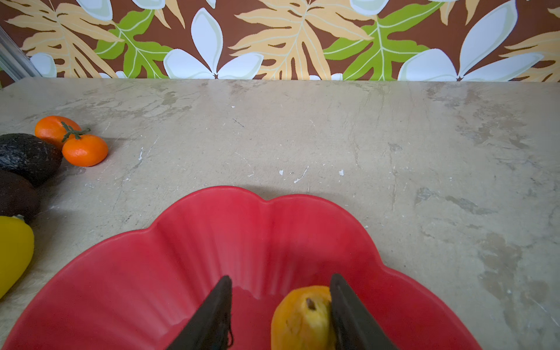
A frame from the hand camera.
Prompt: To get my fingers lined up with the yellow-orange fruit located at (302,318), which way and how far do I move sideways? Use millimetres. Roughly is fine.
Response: Right: 10 millimetres.

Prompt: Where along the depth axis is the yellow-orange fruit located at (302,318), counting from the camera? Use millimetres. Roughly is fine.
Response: 76 millimetres.

